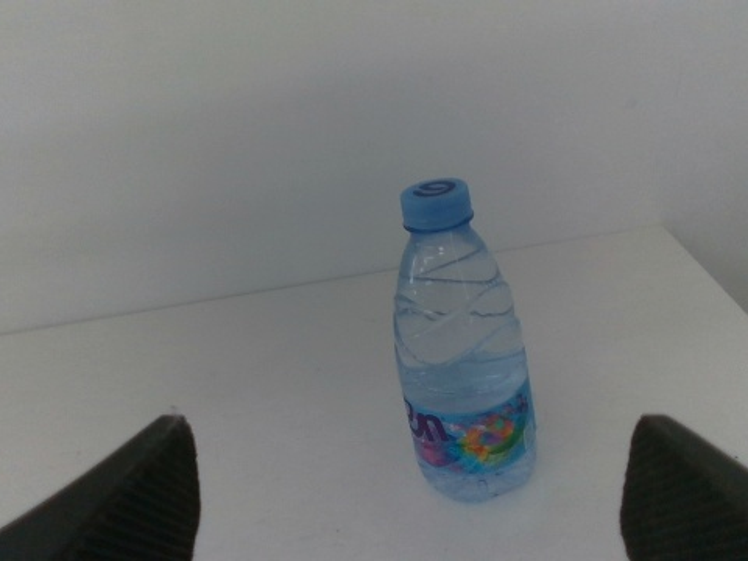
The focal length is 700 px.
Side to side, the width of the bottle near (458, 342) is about 6.1 centimeters.
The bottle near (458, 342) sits 33.2 centimeters from the camera.
